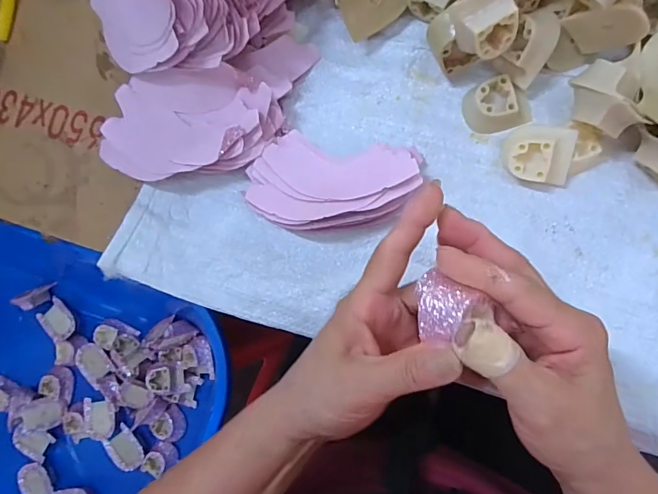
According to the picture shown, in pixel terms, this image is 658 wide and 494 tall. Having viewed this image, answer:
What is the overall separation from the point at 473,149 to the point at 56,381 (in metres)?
0.618

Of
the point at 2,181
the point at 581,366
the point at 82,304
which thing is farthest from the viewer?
the point at 82,304

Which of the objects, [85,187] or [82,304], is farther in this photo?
[82,304]

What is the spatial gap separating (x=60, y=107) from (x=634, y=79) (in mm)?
469

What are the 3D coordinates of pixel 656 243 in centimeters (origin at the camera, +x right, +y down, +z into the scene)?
(24.7, -0.2, 32.0)

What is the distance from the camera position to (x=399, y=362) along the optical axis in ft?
0.699

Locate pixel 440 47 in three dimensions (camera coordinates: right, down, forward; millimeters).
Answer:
(81, -144, 323)

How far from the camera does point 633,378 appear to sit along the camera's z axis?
0.309 m

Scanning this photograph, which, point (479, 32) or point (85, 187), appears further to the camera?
point (85, 187)

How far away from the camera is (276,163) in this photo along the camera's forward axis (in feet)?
1.162

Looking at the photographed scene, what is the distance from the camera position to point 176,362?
23.00 inches

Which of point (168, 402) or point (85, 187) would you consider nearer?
point (85, 187)

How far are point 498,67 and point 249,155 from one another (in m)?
0.212

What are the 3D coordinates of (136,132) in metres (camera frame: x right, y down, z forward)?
(-0.156, -0.092, 0.372)

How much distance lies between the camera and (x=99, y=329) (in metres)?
0.622

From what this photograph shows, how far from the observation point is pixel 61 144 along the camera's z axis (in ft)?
1.356

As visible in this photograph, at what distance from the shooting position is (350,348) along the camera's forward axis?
23.6 centimetres

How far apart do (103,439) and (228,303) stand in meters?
0.381

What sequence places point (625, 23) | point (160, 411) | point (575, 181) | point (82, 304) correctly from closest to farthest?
point (625, 23), point (575, 181), point (160, 411), point (82, 304)

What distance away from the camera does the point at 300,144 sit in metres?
0.359

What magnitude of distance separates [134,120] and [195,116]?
2.02 inches

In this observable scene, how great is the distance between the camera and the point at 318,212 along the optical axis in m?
0.333
